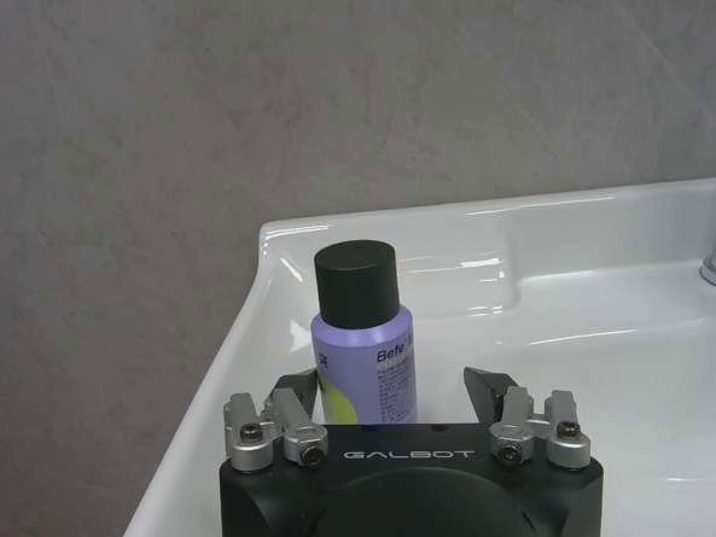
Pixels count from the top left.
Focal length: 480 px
1. From this vantage point, how far off is the purple bottle at (362, 339) (centimeters)? Round it. Tell me briefly.
19 cm or so.
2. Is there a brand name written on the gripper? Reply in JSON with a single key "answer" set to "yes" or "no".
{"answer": "yes"}
3. Estimate the real-world distance between the spot at (169, 508) and the purple bottle at (362, 339). Answer in centimeters. Round it. Tell me briefly.
approx 10 cm
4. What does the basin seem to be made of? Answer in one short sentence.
It seems to be made of glossy white ceramic.
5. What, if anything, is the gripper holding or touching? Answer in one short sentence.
The gripper is open and does not seem to be gripping anything, though its left finger is close to the bottle and may be touching it.
6. So how much further back is the spot at (92, 523) than the spot at (662, 338), then (centimeters)? Round it. Tell me briefly.
27 cm, approximately.
7. Of the two, the spot at (145, 301) and the spot at (169, 508), which is closest to the camera? Tell me briefly.
The spot at (169, 508) is the nearer one.
